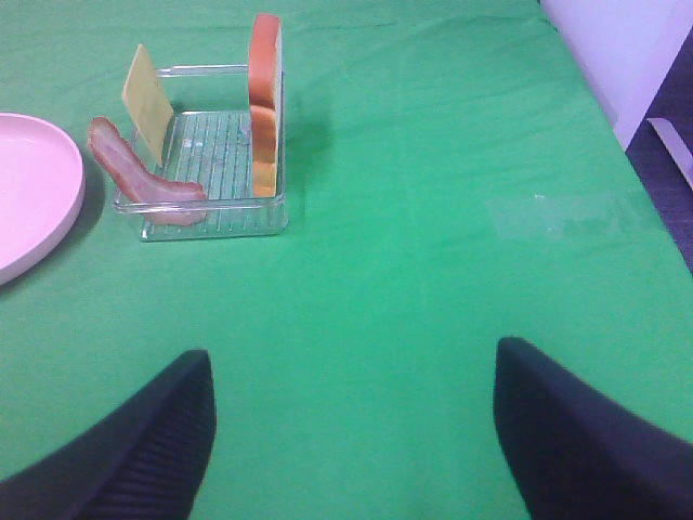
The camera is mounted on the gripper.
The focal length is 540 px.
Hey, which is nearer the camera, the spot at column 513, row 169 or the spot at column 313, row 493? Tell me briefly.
The spot at column 313, row 493 is closer.

